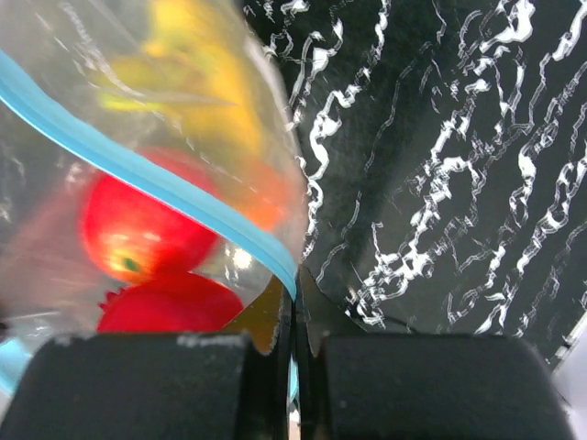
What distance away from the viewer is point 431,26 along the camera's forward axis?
1.069ft

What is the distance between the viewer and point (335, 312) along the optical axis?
93 mm

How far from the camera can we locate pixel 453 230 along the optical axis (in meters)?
0.399

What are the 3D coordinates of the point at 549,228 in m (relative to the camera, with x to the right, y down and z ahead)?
(0.288, 0.005, 0.405)

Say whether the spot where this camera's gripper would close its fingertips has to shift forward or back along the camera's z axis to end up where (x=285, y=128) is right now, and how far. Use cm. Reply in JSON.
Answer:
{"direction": "forward", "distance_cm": 20.0}

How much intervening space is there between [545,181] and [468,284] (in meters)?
0.140

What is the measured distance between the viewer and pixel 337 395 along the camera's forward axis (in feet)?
0.109

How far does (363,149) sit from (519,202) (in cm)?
18.7

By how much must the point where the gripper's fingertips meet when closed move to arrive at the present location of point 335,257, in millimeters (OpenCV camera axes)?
(44, 18, 252)

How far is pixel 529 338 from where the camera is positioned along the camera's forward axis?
458 millimetres

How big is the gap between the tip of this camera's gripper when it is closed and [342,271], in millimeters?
267

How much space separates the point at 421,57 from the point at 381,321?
29.3cm

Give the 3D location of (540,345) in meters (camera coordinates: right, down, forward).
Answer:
(0.318, 0.158, 0.463)

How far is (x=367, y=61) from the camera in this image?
0.333m

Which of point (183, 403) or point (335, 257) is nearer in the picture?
point (183, 403)

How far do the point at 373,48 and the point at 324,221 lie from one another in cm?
17.4

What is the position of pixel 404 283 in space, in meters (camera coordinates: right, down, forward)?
(0.125, 0.070, 0.418)

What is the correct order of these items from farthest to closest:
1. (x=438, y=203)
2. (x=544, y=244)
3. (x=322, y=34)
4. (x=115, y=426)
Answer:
(x=544, y=244) > (x=438, y=203) > (x=322, y=34) > (x=115, y=426)

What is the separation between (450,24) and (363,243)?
22.7 centimetres

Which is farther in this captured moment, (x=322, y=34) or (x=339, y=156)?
(x=339, y=156)

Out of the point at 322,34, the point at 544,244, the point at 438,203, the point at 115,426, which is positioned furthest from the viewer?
the point at 544,244

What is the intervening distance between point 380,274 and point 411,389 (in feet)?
1.291

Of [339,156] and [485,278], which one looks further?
[485,278]

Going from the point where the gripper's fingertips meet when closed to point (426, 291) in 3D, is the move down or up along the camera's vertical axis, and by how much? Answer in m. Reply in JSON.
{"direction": "down", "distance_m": 0.061}

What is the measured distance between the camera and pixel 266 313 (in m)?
0.092

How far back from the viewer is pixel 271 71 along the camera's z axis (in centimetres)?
33.1

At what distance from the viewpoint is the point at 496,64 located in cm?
34.1
